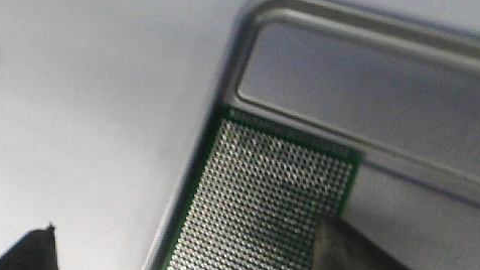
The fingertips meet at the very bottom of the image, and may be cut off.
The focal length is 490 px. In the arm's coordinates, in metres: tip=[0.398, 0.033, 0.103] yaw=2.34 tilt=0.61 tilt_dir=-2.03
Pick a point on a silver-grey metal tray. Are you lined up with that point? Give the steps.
Silver-grey metal tray: at (401, 91)
Spot straight below the gripper: (240, 247)
Offset right in the picture ≈ 0.067 m
Offset up in the picture ≈ 0.059 m
Picture right, in the arm's axes = (cos(yaw), sin(yaw)) = (cos(2.34), sin(2.34)) = (-0.696, 0.718)
Picture up, in the arm's axes = (-sin(yaw), cos(yaw)) = (-0.718, -0.696)
Move = offset right × picture right + offset up × picture up = 0.067 × (-0.696, 0.718) + 0.059 × (-0.718, -0.696) = (-0.089, 0.007) m
Target = tip + move = (0.398, 0.033) + (-0.089, 0.007) = (0.309, 0.040) m
Distance to move = √((-0.089)² + 0.007²) = 0.089 m
Lined up (within 0.02 m)? 0.089 ≥ 0.02, so no
